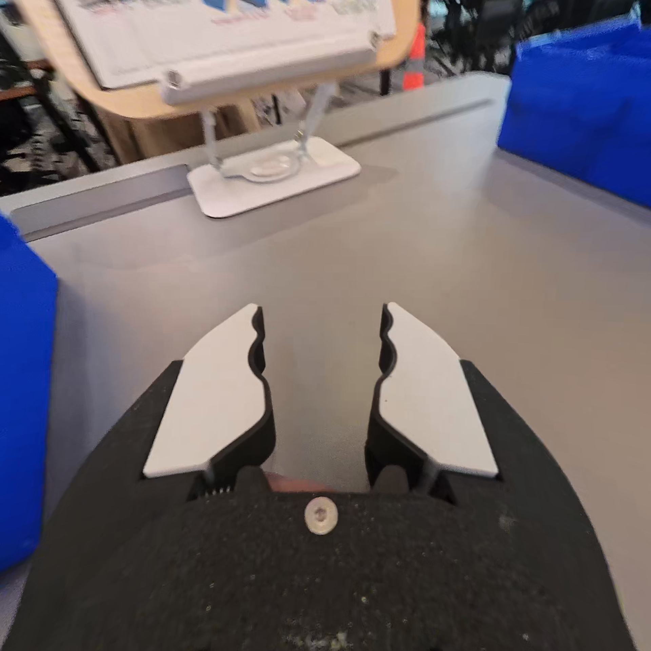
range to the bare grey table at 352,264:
10.5 in
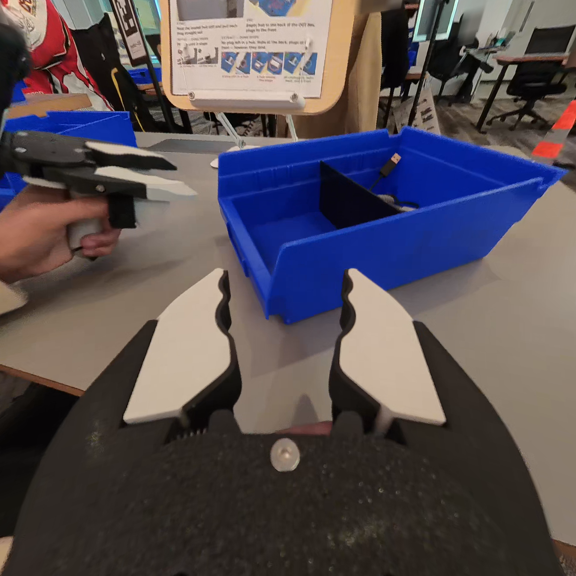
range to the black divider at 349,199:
11.7 in
